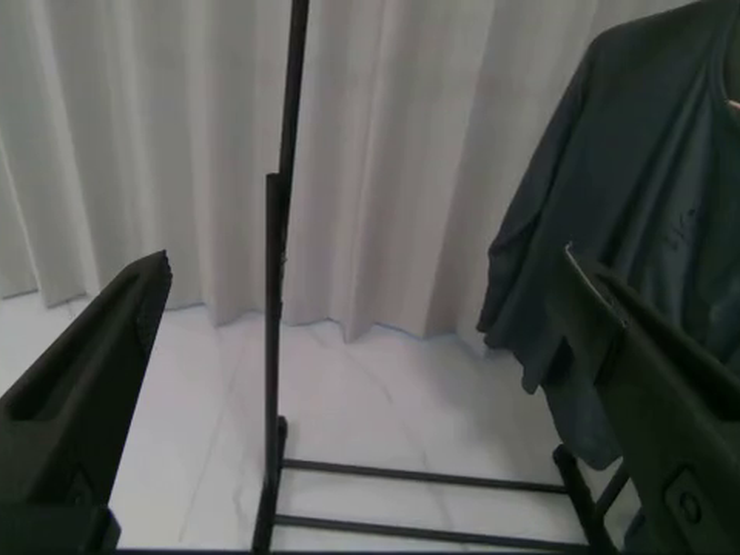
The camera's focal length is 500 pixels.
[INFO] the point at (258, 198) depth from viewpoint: 144.9cm
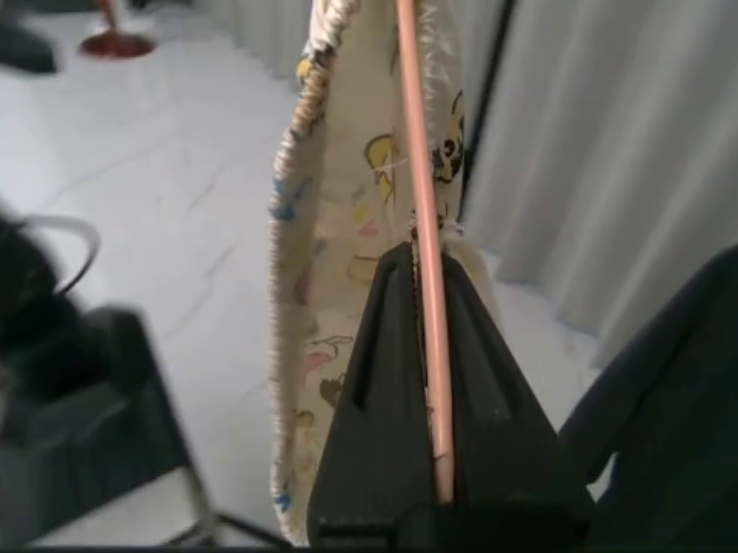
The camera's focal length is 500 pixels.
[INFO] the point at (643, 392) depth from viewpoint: 48.3cm
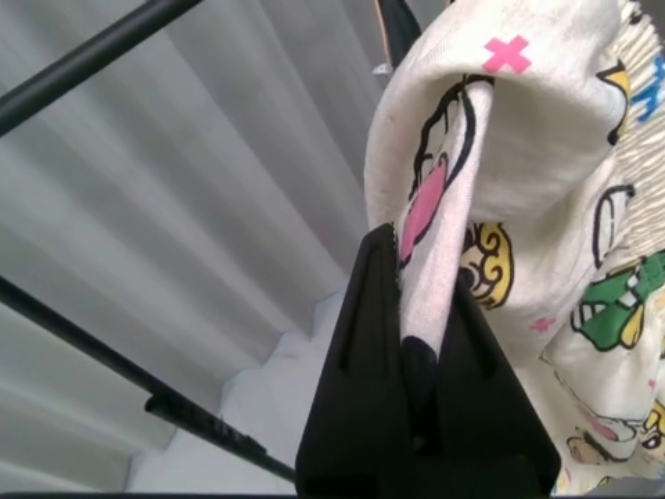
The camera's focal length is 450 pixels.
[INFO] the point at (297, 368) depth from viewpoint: 151.8cm
